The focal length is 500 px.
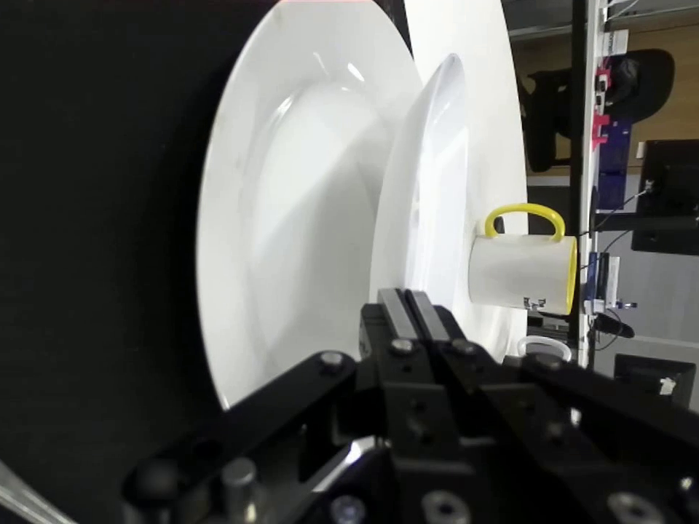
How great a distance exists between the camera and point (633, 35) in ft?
10.573

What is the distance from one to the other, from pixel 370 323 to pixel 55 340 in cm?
9.2

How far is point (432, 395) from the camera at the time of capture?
0.100 m

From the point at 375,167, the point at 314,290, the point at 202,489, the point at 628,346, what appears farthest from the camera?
the point at 628,346

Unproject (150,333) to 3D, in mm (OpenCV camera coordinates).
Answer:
(-69, 25, 167)

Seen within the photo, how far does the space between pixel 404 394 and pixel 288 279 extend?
0.139 meters

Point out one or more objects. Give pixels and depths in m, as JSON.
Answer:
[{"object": "bowl", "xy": [403, 211], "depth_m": 0.186}]

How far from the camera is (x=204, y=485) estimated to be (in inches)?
3.13

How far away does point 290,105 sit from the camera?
222 millimetres

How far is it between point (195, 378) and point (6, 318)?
77mm

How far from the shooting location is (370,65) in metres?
0.265

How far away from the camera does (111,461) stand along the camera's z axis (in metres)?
0.158

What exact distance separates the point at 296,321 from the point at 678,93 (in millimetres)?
3846

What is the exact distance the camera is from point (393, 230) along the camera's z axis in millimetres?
189

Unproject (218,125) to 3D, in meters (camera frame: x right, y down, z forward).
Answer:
(-0.043, -0.044, 0.159)

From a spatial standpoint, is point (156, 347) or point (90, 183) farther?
point (156, 347)

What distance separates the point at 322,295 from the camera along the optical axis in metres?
0.260

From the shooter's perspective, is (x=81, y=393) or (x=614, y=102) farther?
(x=614, y=102)
